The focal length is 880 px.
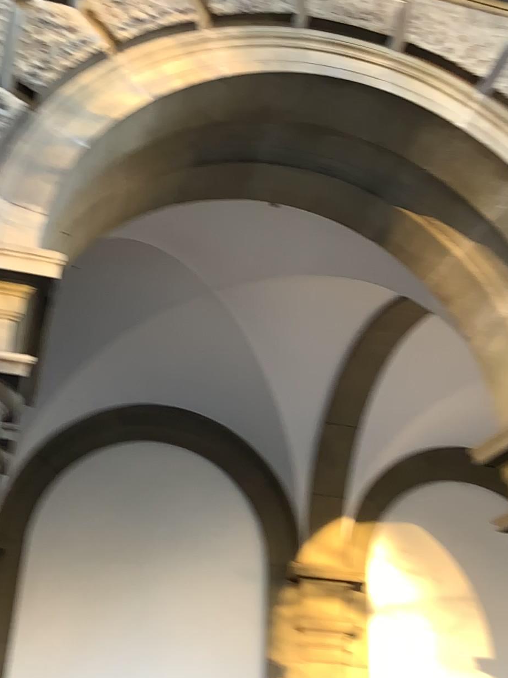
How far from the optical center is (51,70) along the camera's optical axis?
367 centimetres

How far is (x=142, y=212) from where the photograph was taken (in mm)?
4756

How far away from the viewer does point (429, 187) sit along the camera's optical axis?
4650 millimetres

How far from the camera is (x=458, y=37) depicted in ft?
14.4

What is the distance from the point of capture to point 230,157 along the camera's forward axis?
4.65m

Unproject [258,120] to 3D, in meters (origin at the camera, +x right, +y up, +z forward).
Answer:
(0.03, 1.09, 4.39)

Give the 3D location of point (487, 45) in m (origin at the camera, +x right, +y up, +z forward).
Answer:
(1.16, 1.46, 4.39)

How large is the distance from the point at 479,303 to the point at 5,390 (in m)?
2.76

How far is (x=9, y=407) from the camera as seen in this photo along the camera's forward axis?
3.15 meters

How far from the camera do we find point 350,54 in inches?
167

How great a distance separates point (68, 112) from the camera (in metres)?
3.62

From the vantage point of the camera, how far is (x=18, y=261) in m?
3.15

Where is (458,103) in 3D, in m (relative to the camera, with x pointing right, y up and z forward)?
(1.00, 1.14, 4.30)
